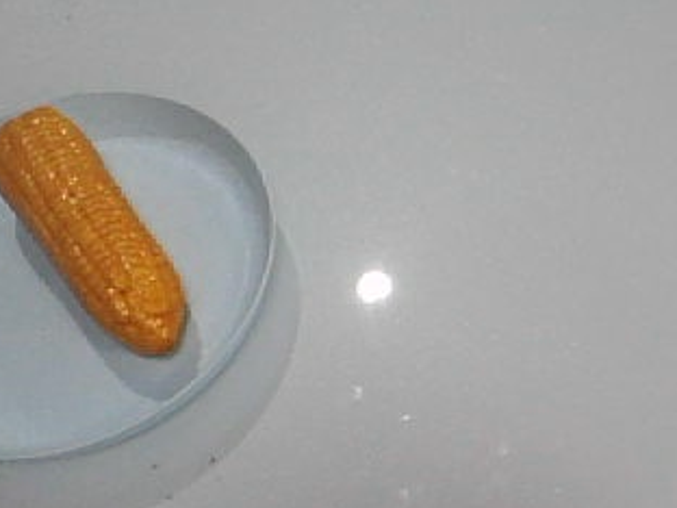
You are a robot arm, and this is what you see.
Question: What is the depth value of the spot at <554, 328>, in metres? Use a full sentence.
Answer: The spot at <554, 328> appears at a camera distance of 0.430 metres.

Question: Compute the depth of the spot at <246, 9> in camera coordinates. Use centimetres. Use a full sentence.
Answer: Seen from the camera, the spot at <246, 9> lies at a depth of 56.5 centimetres.

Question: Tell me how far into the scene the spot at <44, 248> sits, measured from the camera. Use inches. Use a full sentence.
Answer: Along the camera's viewing axis, the spot at <44, 248> is 18.2 inches out.

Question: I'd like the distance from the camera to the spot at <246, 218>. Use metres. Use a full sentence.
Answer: From where the picture was taken, the spot at <246, 218> is about 0.489 metres away.

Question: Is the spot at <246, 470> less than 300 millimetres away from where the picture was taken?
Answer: No.

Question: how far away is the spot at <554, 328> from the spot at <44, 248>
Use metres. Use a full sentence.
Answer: The direct distance between the spot at <44, 248> and the spot at <554, 328> works out to 0.215 metres.

